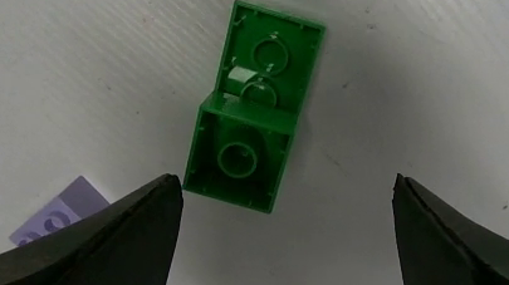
Q1. In the real world, how wide is the green brick at (246, 124), in centimetres? No need to be exact. Spell it out.
A1. three centimetres

Q2. what length is the green brick at (246, 124)
I need it in centimetres. No need to be exact. Spell it out.
A2. seven centimetres

